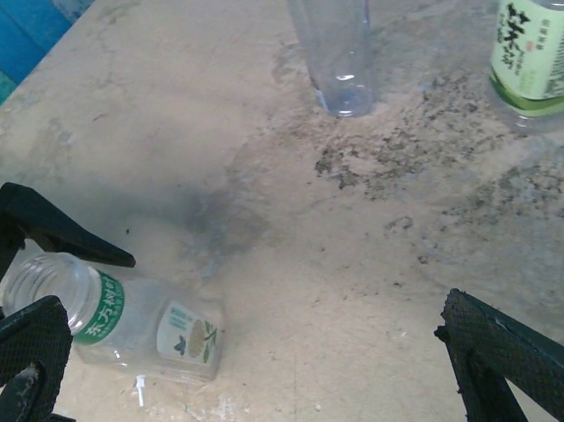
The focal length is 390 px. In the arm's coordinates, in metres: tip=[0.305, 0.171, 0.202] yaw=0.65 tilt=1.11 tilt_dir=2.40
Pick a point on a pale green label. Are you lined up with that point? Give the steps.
Pale green label: at (533, 38)
Spot straight below the gripper: (361, 393)
Error right in the image ~ 0.141 m
Error up in the image ~ 0.174 m
Image right, in the arm's axes = (cos(yaw), sin(yaw)) = (cos(0.65), sin(0.65)) = (0.796, 0.605)
Image up, in the arm's axes = (-sin(yaw), cos(yaw)) = (-0.605, 0.796)
Move = error right * image right + error up * image up = 0.141 * (0.796, 0.605) + 0.174 * (-0.605, 0.796) = (0.007, 0.224) m
New position = tip + move = (0.305, 0.171) + (0.007, 0.224) = (0.312, 0.395) m
Length of the move = sqrt(0.007**2 + 0.224**2) = 0.224 m
Lined up (within 0.02 m)? 0.224 >= 0.02, so no
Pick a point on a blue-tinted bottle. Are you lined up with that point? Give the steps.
Blue-tinted bottle: at (328, 30)
Spot straight below the gripper: (361, 393)
Error right in the image ~ 0.025 m, after correcting for the viewing angle (in raw pixels, the point is left of the landing spot)
Error up in the image ~ 0.226 m
Image right, in the arm's axes = (cos(yaw), sin(yaw)) = (cos(0.65), sin(0.65)) = (0.796, 0.605)
Image up, in the arm's axes = (-sin(yaw), cos(yaw)) = (-0.605, 0.796)
Move = error right * image right + error up * image up = 0.025 * (0.796, 0.605) + 0.226 * (-0.605, 0.796) = (-0.117, 0.195) m
New position = tip + move = (0.305, 0.171) + (-0.117, 0.195) = (0.188, 0.366) m
Length of the move = sqrt((-0.117)**2 + 0.195**2) = 0.227 m
Lined up (within 0.02 m)? 0.227 >= 0.02, so no
